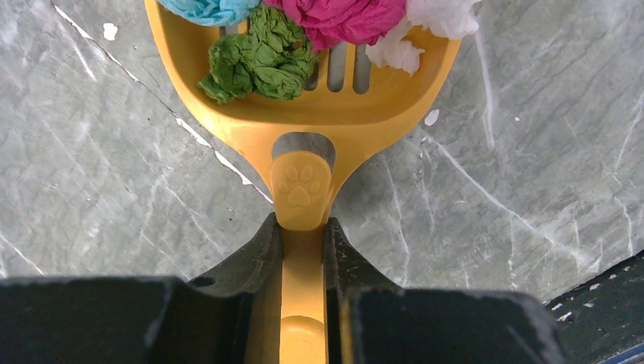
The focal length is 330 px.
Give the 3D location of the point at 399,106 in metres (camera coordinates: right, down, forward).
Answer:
(0.029, -0.029, 0.121)

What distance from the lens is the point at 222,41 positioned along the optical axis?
0.11 meters

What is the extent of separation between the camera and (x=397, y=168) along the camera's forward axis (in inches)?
6.19

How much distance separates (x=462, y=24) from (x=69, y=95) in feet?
0.54

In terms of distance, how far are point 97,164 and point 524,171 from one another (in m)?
0.21

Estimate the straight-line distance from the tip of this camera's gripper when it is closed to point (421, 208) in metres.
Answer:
0.06

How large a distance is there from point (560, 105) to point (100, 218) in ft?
0.76

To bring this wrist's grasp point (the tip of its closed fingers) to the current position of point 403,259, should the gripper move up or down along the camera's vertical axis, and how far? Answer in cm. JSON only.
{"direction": "down", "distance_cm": 2.4}

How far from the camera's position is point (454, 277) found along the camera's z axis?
0.18 metres

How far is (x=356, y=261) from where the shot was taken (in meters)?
0.10

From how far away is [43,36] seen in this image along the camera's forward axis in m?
0.14

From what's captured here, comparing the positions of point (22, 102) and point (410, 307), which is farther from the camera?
point (22, 102)

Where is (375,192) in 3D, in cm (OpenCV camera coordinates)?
(2.7, 0.4, 16.3)

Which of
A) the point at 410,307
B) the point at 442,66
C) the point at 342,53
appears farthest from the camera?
the point at 342,53

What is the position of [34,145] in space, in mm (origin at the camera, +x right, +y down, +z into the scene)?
(-139, -19, 157)

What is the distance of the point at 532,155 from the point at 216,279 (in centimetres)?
14.9

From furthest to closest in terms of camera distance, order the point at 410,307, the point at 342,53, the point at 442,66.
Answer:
the point at 342,53 → the point at 442,66 → the point at 410,307

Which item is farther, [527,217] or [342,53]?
[527,217]

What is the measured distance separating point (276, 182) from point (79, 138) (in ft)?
0.36

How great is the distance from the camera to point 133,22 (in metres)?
0.13

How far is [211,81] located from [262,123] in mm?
24

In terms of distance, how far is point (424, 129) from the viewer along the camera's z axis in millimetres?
149

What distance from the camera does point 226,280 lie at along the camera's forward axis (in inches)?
3.03

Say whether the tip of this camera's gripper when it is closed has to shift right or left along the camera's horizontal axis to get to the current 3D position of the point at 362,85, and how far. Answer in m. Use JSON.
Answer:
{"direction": "right", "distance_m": 0.024}

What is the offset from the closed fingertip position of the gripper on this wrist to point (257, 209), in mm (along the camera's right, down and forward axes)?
(-26, -4, 19)

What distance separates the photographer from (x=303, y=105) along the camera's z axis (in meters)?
0.13
